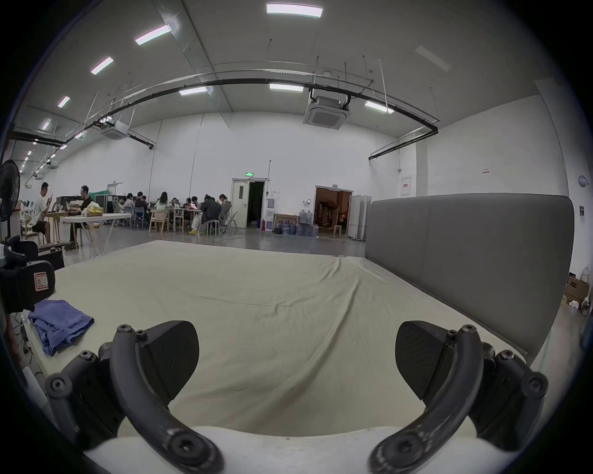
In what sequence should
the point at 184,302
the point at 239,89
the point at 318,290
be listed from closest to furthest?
the point at 184,302
the point at 318,290
the point at 239,89

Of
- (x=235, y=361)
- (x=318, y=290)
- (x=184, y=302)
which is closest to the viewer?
(x=235, y=361)

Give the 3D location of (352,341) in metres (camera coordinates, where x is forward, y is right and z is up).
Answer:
(0.420, 0.156, -0.290)

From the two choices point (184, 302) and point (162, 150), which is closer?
point (184, 302)

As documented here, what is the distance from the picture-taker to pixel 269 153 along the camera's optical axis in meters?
6.848

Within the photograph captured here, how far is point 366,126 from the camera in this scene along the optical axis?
268.69 inches

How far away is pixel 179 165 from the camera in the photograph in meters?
6.406

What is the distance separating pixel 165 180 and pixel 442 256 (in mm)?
9286

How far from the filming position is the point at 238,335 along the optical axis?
40.9 cm

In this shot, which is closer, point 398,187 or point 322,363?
point 322,363

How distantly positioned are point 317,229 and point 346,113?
13.817 feet

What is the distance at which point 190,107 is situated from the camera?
547.7 cm

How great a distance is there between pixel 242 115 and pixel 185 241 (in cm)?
619.8

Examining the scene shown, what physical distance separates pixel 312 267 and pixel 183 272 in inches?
29.88

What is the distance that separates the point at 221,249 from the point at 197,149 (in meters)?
7.512

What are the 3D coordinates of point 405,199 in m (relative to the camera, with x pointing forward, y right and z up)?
(0.971, 0.694, 0.240)

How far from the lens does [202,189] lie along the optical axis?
22.051 feet

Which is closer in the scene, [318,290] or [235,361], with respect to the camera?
[235,361]

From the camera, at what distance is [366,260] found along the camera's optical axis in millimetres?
1366

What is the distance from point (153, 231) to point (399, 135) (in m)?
11.096

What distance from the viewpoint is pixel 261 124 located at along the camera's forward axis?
21.634 ft

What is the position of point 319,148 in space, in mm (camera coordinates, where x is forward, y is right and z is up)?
(7027, 994, 3867)

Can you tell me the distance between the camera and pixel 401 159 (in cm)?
715.9
